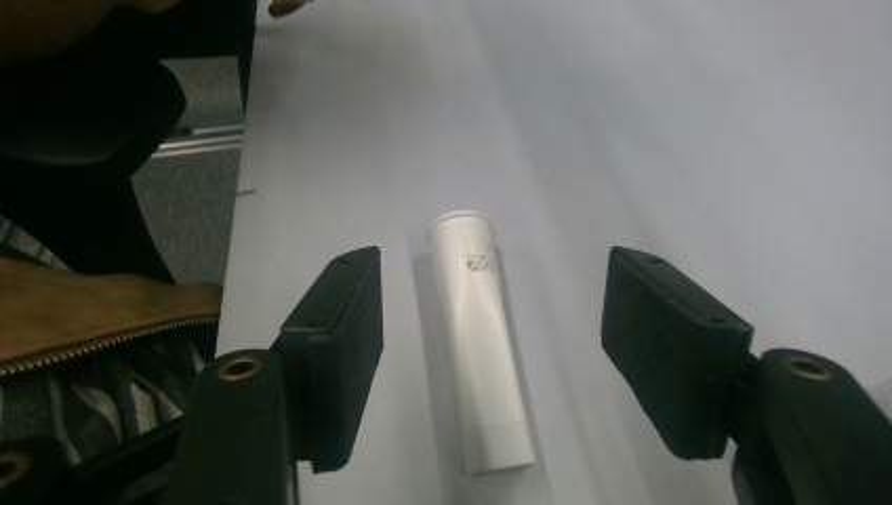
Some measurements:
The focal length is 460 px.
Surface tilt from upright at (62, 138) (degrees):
82 deg
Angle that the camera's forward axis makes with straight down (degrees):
33 deg
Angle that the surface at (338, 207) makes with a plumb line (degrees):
90 deg
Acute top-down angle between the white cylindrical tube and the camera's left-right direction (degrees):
82 deg
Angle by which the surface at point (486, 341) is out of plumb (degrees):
84 deg
